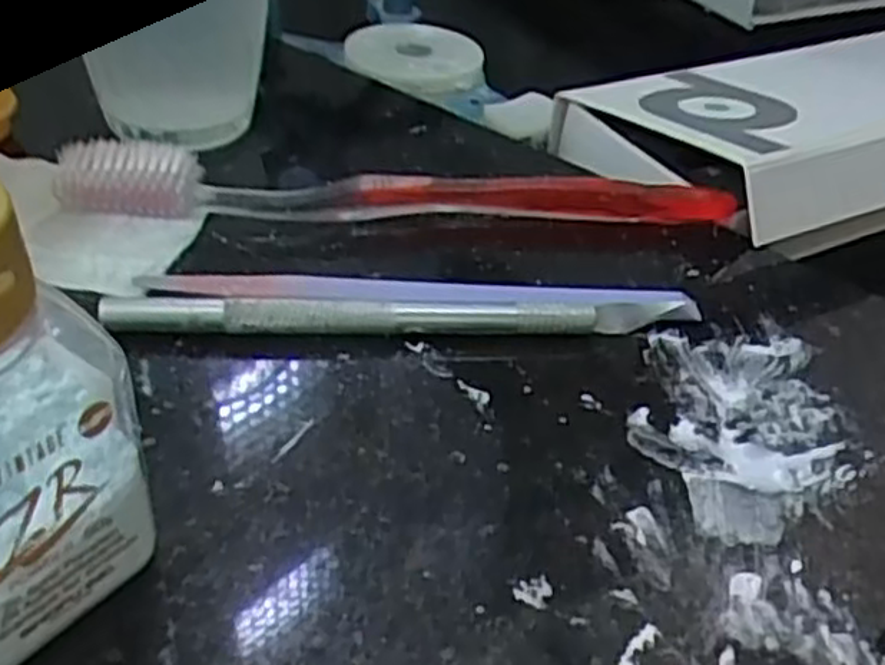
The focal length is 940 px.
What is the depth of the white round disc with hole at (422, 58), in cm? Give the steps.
Edge pixels: (344, 57), (484, 57)
True span across the view ≈ 5.6 cm
Span in pixels = 484 − 344 = 140 px
Depth = focal length × true span / span in pixels = 940 × 5.6 / 140 = 37.6 cm
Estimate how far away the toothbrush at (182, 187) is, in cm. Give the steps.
Edge pixels: (53, 173), (714, 223)
True span across the view ≈ 18.4 cm
Span in pixels = √((714 − 53)² + (223 − 173)²) = 663 px
Depth = focal length × true span / span in pixels = 940 × 18.4 / 663 = 26.1 cm
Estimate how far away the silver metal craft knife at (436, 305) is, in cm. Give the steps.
Edge pixels: (97, 302), (697, 305)
True span across the view ≈ 14.6 cm
Span in pixels = √((697 − 97)² + (305 − 302)²) = 600 px
Depth = focal length × true span / span in pixels = 940 × 14.6 / 600 = 22.9 cm
